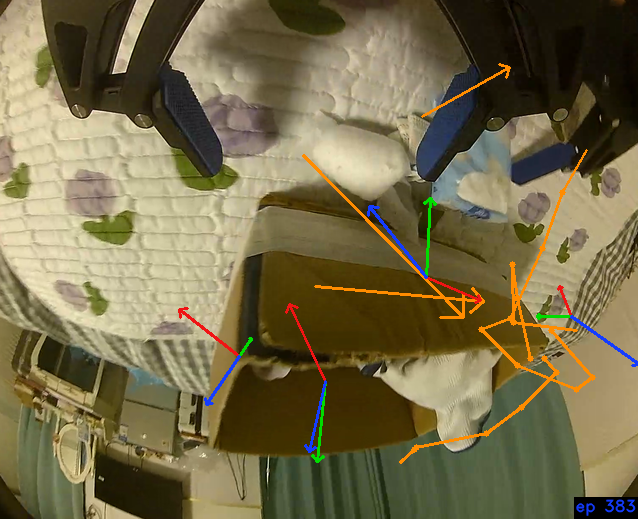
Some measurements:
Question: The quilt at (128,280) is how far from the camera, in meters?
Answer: 0.173 metres

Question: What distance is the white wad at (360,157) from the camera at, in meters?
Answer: 0.122 metres

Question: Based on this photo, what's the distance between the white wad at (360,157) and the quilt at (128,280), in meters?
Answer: 0.198 metres

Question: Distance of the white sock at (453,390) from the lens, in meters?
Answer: 0.138 metres

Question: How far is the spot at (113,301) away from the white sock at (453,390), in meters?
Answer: 0.281 metres

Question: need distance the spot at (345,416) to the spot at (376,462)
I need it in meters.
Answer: 1.930 metres

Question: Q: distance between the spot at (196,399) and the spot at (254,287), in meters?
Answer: 1.630 metres

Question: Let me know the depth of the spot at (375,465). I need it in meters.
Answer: 1.484 metres

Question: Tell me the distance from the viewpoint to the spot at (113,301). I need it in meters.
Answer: 0.181 metres

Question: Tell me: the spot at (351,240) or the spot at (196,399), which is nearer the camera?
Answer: The spot at (351,240)

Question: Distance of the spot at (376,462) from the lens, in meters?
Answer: 1.501 metres

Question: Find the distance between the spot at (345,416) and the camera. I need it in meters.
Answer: 0.228 metres

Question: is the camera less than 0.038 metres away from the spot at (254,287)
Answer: No

